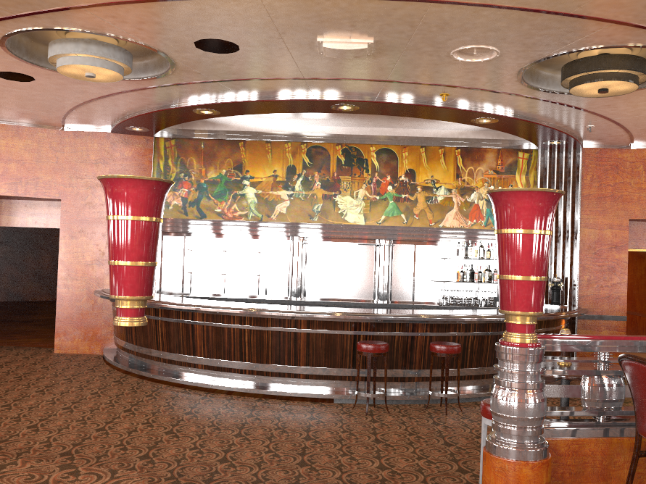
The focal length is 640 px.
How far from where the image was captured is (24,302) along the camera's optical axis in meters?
20.2

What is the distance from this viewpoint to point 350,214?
1047 cm

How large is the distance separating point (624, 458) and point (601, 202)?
7276 mm

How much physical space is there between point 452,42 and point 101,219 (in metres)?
6.73

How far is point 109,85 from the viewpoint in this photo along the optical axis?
25.1 feet

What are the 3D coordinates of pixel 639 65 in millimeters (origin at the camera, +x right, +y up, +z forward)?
(2974, 1661, 6017)

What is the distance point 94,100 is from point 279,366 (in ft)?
13.8

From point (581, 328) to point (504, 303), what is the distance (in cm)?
758

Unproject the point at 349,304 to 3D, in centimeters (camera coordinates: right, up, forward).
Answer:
(43, -99, 1018)

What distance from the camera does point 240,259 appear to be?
10.7 m

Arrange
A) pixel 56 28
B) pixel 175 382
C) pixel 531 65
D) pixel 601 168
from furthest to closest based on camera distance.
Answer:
pixel 601 168, pixel 175 382, pixel 531 65, pixel 56 28

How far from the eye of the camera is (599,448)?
11.5 ft

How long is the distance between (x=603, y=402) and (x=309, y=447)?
110 inches

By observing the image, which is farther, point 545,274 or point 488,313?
point 488,313

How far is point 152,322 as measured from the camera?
847cm

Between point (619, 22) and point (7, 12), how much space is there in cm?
498

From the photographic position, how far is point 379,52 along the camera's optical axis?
6.04 m

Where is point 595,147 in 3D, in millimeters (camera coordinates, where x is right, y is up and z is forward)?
(4291, 1489, 10070)

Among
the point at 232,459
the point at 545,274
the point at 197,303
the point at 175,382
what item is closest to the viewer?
the point at 545,274

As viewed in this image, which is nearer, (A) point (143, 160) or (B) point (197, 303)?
(B) point (197, 303)

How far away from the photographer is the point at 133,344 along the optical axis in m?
8.88

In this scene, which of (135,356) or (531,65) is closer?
(531,65)

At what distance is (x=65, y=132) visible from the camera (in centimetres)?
1037
